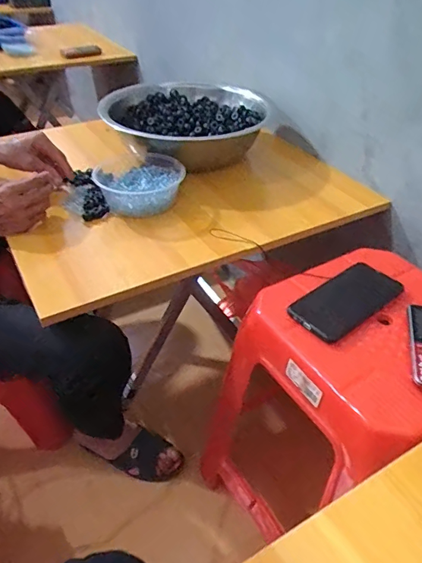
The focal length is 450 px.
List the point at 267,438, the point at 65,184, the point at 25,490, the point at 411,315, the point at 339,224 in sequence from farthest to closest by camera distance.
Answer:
the point at 267,438
the point at 25,490
the point at 65,184
the point at 339,224
the point at 411,315

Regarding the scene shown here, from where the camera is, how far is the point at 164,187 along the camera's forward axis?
29.33 inches

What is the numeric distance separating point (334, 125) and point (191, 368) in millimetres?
676

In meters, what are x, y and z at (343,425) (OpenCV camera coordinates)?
(0.150, 0.162, 0.511)

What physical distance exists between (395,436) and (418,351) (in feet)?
0.36

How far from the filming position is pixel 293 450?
3.440ft

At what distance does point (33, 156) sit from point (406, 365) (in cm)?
69.3

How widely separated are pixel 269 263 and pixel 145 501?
1.906 ft

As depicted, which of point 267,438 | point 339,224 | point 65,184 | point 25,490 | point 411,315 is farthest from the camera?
point 267,438

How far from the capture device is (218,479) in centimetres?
91.5

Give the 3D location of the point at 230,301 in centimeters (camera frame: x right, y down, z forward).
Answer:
(4.6, 4.8, 108.1)

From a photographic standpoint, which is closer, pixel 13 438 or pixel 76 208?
pixel 76 208

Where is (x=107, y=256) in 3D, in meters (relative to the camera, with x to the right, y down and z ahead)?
(-0.176, -0.043, 0.772)

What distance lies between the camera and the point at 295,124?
0.97 metres

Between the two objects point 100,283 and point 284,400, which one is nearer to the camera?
point 100,283

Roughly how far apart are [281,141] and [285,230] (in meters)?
0.30

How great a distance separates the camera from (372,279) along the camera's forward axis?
0.64 meters

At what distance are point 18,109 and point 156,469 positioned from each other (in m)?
1.72

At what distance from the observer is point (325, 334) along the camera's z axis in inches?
22.64

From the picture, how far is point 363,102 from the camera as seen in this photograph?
783 millimetres

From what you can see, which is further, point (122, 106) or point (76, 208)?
point (122, 106)

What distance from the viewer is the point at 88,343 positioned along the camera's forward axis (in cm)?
80.3

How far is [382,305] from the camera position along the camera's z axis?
0.61 m
